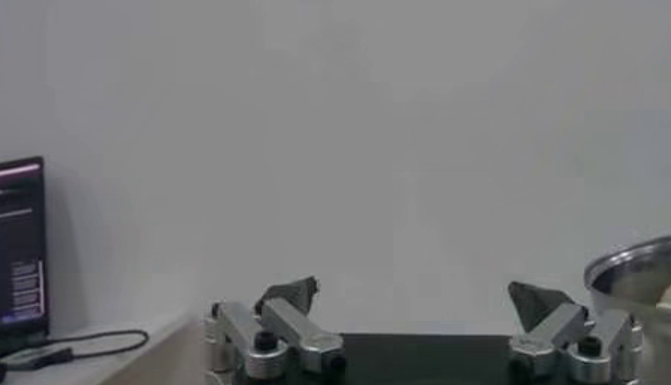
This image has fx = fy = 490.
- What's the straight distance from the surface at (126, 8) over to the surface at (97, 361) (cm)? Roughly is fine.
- I'd say 49cm.
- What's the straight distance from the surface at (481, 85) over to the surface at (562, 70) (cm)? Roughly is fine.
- I'd say 11cm.
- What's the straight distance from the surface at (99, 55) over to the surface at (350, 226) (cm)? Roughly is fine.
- I'd say 45cm.
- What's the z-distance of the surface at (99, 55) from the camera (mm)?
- About 755mm.
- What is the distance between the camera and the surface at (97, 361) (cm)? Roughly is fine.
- I'd say 55cm.
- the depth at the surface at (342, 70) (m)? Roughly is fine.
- I'd say 0.69m.
